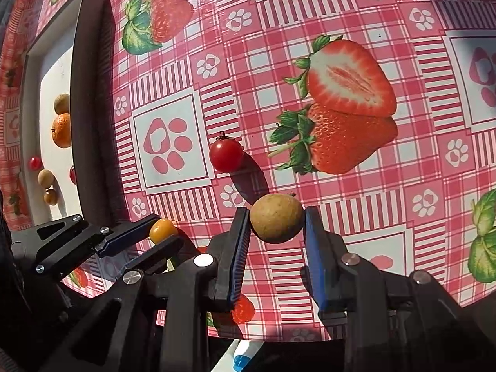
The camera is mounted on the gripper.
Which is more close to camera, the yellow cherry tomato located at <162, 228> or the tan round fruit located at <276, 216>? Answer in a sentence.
Depth-wise, of the yellow cherry tomato located at <162, 228> and the tan round fruit located at <276, 216>, the nearer is the tan round fruit.
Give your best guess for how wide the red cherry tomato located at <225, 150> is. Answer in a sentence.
The width of the red cherry tomato located at <225, 150> is 2.2 centimetres.
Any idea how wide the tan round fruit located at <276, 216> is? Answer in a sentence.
The tan round fruit located at <276, 216> is roughly 2.5 centimetres across.
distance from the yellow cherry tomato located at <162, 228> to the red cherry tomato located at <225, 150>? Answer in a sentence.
Measured in 3D, the distance from the yellow cherry tomato located at <162, 228> to the red cherry tomato located at <225, 150> is 7.9 centimetres.
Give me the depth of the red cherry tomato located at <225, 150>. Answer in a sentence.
The camera sees the red cherry tomato located at <225, 150> at a depth of 14.1 centimetres.
